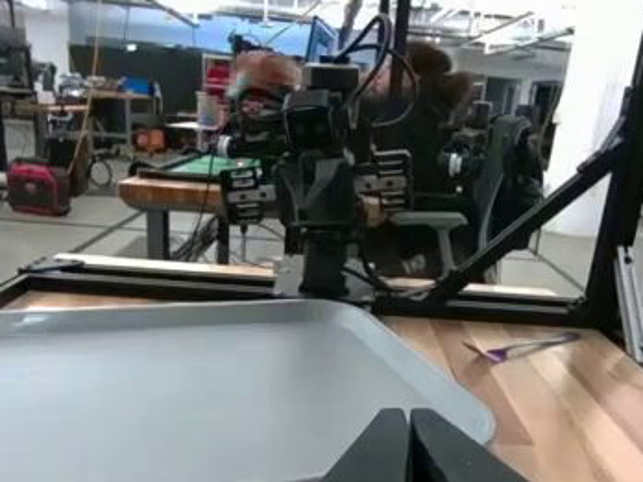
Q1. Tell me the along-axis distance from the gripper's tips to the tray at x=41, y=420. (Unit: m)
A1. 0.31 m from the fingertips.

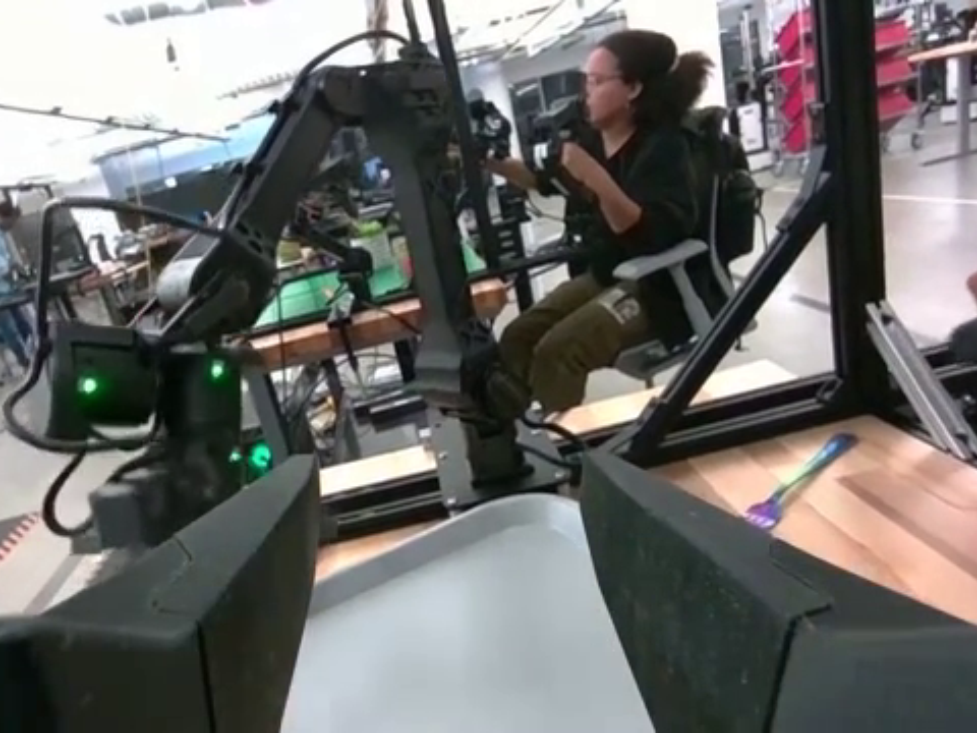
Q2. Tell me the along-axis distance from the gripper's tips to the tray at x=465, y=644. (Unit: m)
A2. 0.29 m from the fingertips.

